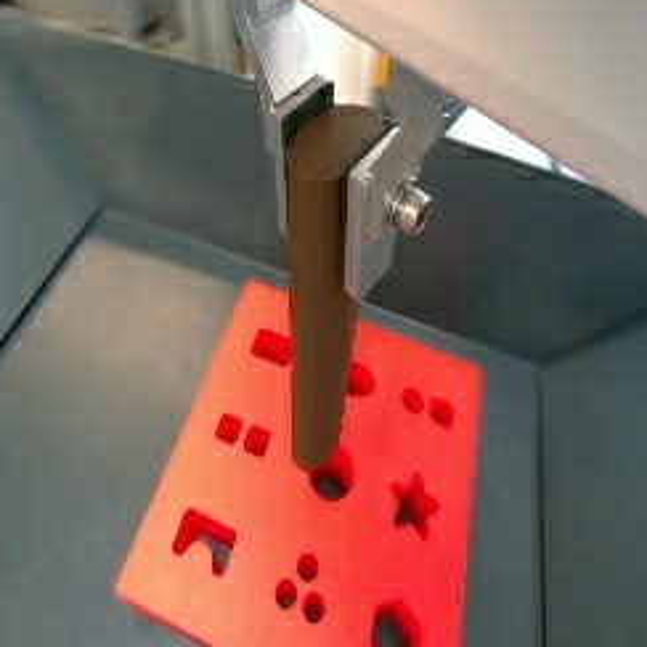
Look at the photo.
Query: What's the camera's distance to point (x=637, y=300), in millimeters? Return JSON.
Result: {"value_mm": 383}
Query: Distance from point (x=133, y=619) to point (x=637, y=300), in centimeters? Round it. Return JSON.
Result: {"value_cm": 48}
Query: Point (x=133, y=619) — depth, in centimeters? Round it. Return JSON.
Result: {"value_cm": 31}
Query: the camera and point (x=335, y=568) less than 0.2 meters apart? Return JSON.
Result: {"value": false}
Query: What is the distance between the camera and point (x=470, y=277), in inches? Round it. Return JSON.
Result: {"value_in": 17}
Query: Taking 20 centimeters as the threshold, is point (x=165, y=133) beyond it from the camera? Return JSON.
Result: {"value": true}
